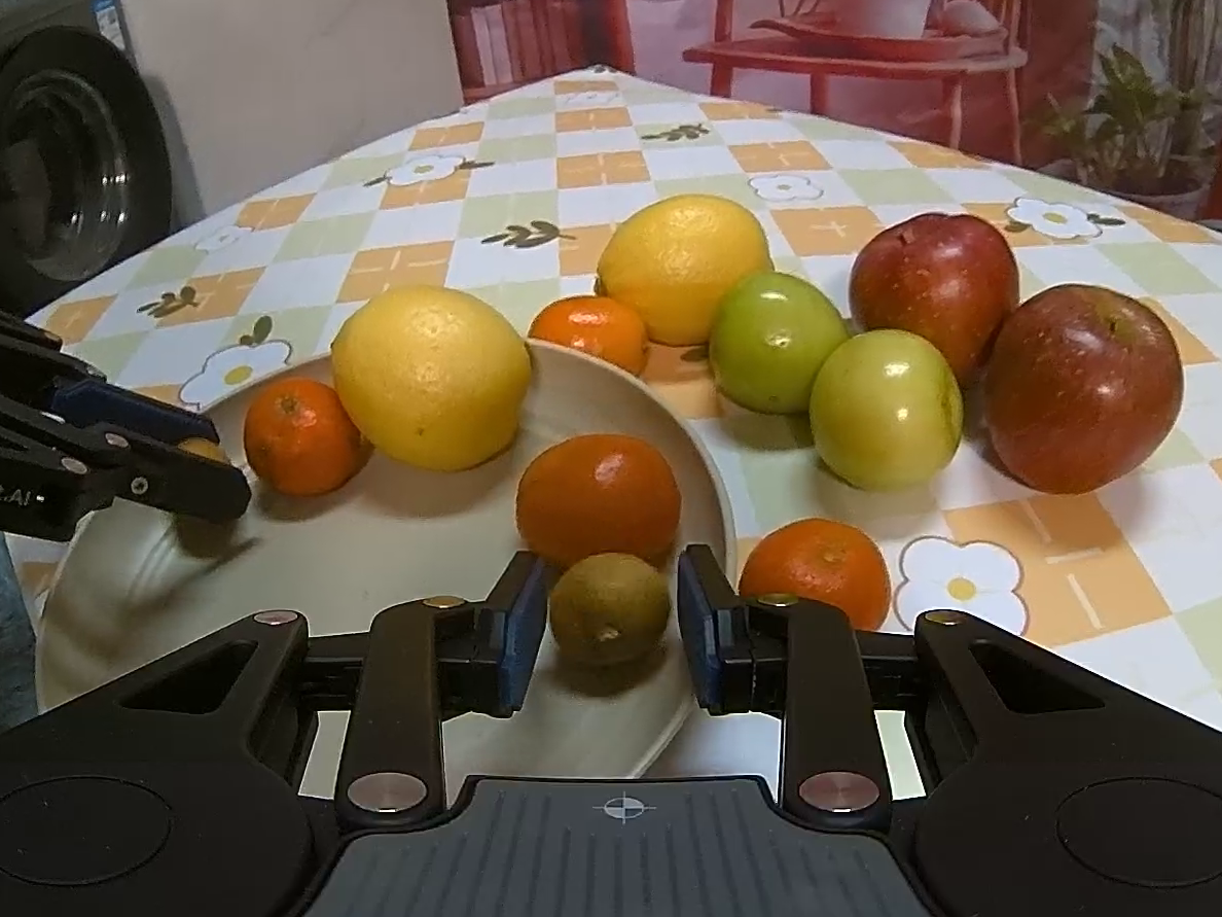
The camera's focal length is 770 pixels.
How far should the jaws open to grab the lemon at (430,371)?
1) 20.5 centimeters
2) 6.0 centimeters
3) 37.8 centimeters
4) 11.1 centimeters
2
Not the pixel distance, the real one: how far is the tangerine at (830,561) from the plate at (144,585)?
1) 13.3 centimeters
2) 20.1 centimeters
2
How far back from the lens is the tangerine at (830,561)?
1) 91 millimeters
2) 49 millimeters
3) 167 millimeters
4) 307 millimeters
3
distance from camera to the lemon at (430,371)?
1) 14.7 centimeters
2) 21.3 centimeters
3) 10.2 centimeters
2
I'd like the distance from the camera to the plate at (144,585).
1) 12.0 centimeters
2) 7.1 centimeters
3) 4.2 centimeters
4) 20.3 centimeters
4
